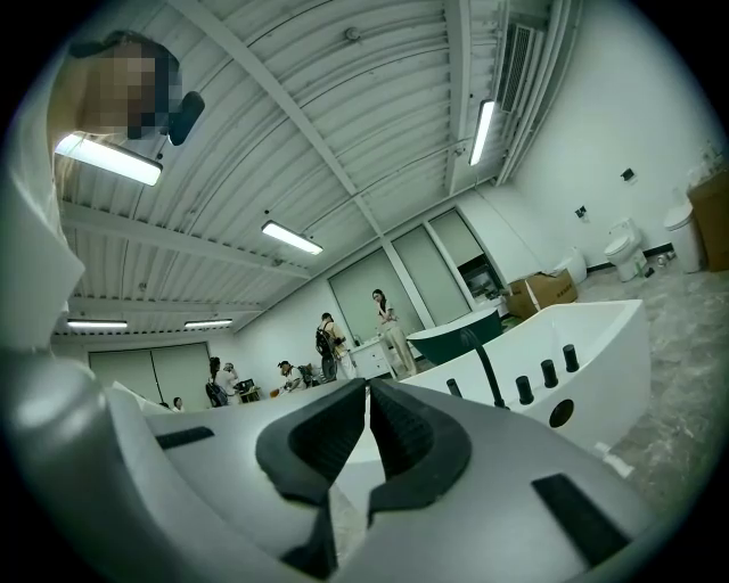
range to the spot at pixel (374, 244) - 3.93 m
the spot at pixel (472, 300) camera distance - 3.12 m
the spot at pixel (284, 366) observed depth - 3.64 m
